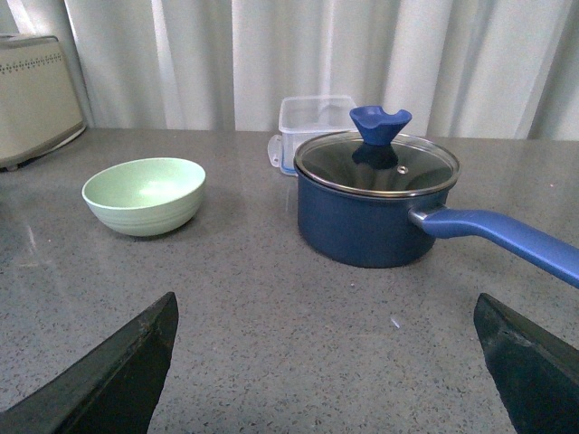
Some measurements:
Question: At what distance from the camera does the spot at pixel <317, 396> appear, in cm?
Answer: About 24.9 cm.

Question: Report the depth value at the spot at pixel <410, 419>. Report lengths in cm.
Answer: About 23.4 cm.

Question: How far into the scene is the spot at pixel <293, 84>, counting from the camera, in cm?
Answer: About 72.0 cm.

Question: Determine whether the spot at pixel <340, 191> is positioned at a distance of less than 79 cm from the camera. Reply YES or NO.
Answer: YES.

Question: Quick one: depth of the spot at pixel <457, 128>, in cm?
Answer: About 74.1 cm.

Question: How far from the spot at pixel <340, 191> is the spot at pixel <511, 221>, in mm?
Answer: About 136 mm.

